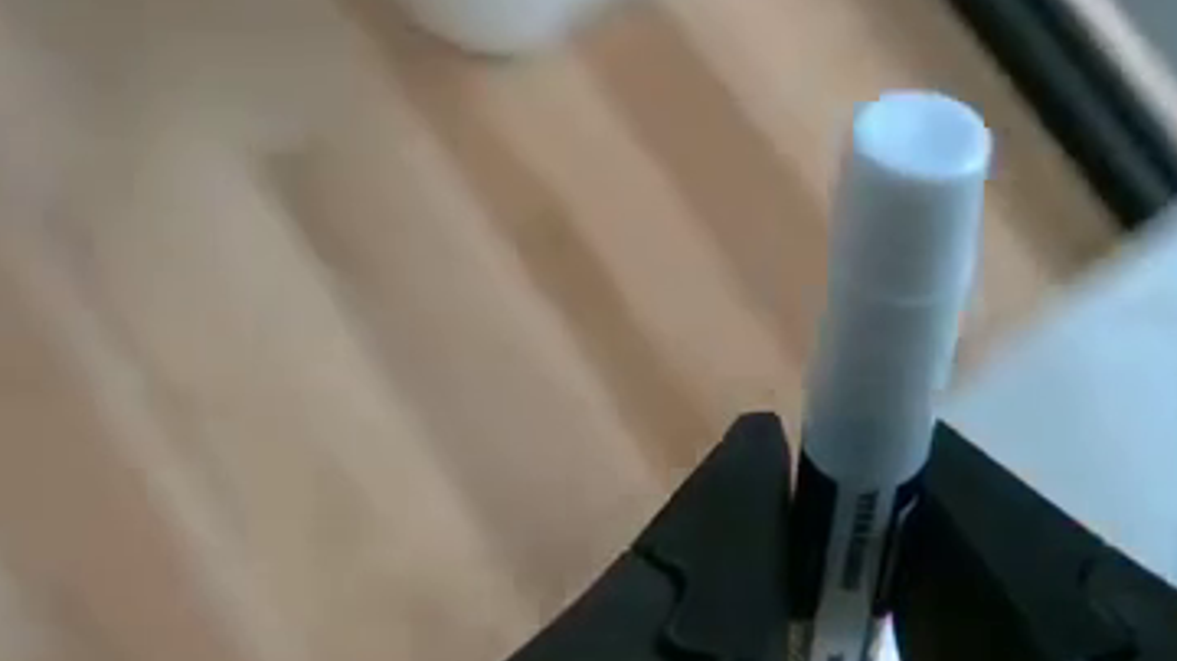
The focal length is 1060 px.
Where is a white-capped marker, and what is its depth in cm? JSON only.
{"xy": [884, 351], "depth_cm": 7.8}
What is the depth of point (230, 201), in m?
0.26
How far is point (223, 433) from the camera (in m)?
0.25
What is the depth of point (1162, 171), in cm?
28.4
